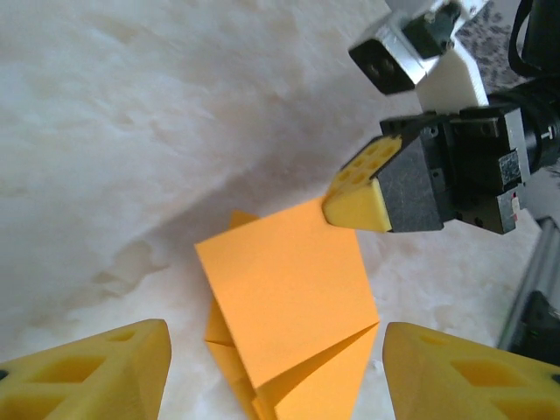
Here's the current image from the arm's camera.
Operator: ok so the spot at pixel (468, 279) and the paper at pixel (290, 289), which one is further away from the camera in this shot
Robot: Between the paper at pixel (290, 289) and the spot at pixel (468, 279), the one that lies farther from the camera is the spot at pixel (468, 279).
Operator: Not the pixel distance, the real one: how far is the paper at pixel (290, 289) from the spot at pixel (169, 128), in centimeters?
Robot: Taking depth into account, the paper at pixel (290, 289) and the spot at pixel (169, 128) are 15.7 cm apart.
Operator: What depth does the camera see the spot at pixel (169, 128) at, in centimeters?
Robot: The spot at pixel (169, 128) has a depth from the camera of 26.9 cm.
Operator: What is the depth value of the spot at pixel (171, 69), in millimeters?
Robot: The camera is separated from the spot at pixel (171, 69) by 291 mm.
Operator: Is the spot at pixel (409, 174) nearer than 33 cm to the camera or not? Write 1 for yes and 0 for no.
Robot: 1
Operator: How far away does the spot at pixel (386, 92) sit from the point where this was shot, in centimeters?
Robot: The estimated depth of the spot at pixel (386, 92) from the camera is 22.2 cm.
